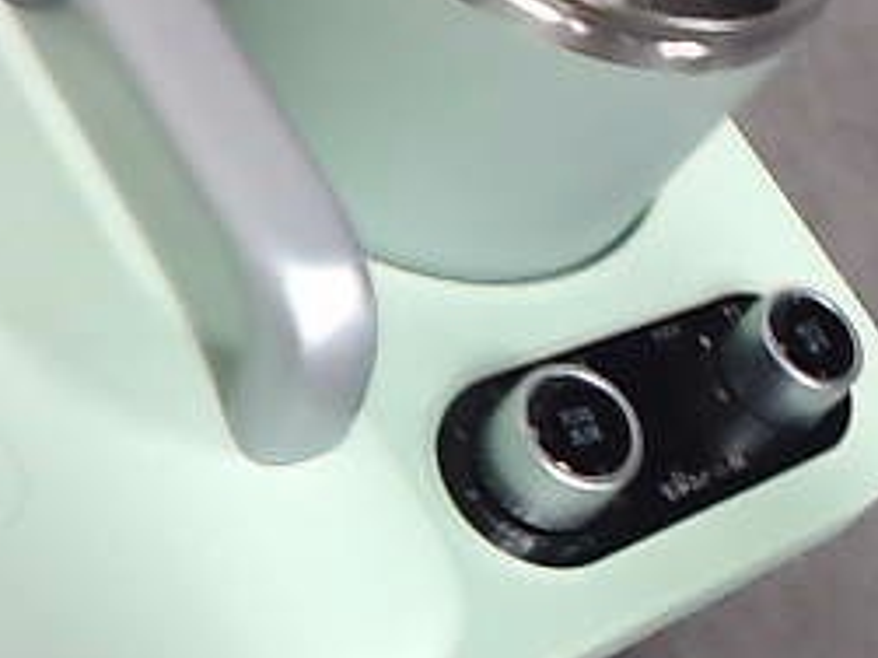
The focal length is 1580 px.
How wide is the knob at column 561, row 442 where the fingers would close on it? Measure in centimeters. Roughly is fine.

4 centimeters

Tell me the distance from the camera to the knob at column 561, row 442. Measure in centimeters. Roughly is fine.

35 centimeters

